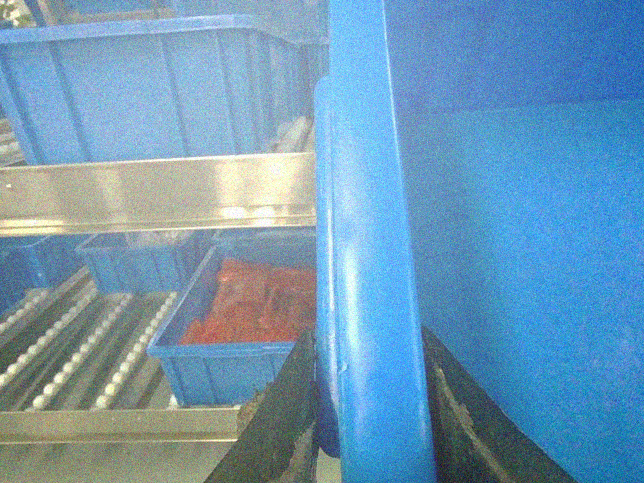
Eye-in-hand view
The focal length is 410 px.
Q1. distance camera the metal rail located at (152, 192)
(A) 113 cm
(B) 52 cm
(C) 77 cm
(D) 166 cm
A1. (B) 52 cm

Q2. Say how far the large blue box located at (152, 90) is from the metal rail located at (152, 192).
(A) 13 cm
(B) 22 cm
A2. (A) 13 cm

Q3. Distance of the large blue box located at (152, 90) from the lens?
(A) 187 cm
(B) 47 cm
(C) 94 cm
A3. (B) 47 cm

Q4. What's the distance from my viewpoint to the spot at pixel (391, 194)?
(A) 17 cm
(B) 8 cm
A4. (B) 8 cm

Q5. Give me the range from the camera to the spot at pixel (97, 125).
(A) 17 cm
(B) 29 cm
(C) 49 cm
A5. (C) 49 cm

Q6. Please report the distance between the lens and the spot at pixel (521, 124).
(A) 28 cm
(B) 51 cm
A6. (A) 28 cm

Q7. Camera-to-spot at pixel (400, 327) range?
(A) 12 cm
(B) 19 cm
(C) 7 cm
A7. (C) 7 cm

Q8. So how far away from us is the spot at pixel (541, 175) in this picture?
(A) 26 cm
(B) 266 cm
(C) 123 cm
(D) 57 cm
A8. (A) 26 cm

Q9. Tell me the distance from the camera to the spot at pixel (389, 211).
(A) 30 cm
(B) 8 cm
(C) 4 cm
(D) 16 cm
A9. (B) 8 cm

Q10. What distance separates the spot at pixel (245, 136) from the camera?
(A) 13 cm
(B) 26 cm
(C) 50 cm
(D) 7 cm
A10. (C) 50 cm

